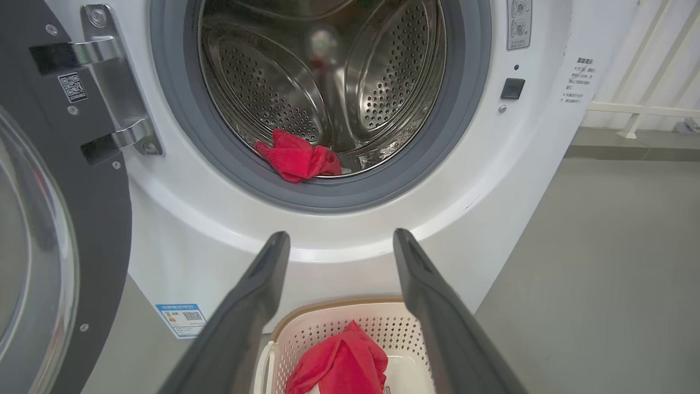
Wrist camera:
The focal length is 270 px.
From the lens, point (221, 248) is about thirty-five centimetres away.
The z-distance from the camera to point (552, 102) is twenty-nine centimetres.
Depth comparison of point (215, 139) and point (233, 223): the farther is point (233, 223).
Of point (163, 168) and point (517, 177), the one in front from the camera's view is point (163, 168).
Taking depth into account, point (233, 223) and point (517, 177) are thirty-eight centimetres apart.
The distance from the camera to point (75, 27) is twenty centimetres.
